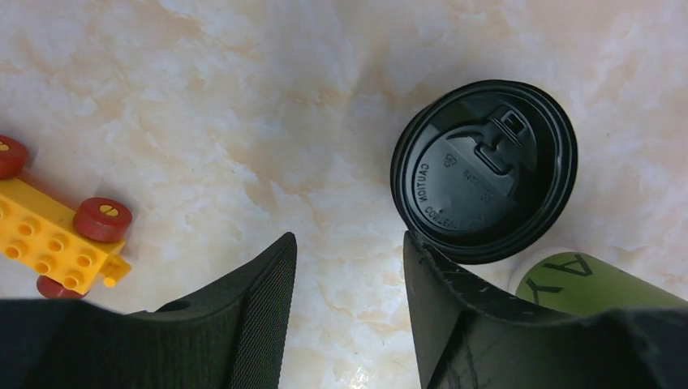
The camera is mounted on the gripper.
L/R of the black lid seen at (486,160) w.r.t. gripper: right
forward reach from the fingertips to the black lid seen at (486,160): 1.8 inches
